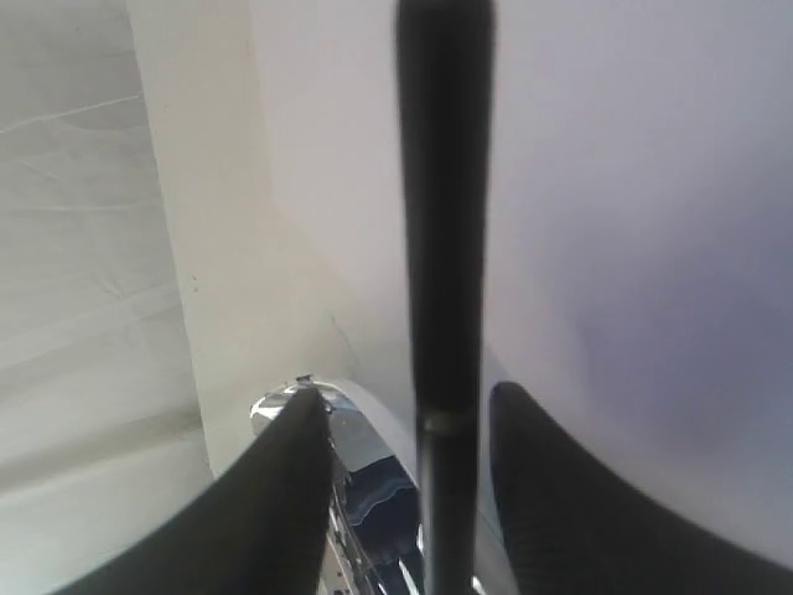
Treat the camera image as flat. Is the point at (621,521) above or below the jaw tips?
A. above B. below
B

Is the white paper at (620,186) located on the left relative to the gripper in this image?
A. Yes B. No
B

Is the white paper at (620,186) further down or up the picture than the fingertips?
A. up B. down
A

